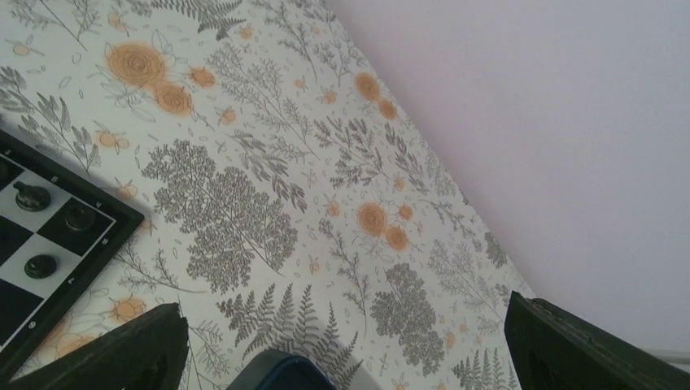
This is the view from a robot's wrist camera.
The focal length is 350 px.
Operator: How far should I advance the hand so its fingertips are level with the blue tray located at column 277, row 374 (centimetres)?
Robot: roughly 10.0 cm
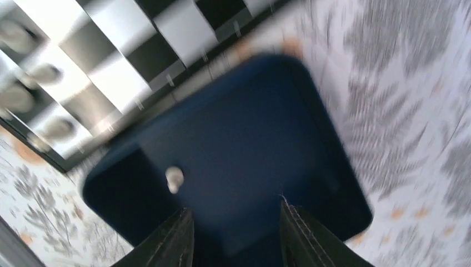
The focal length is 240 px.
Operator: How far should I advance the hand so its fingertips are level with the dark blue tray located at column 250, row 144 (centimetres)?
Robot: roughly 13.5 cm
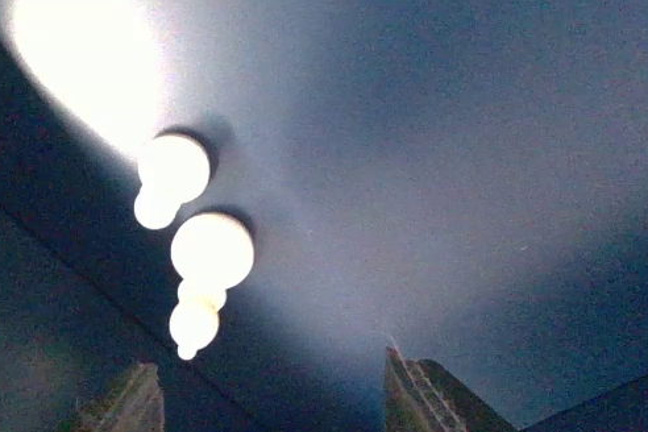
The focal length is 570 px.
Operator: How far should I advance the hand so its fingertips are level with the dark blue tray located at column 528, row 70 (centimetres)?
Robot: roughly 4.5 cm
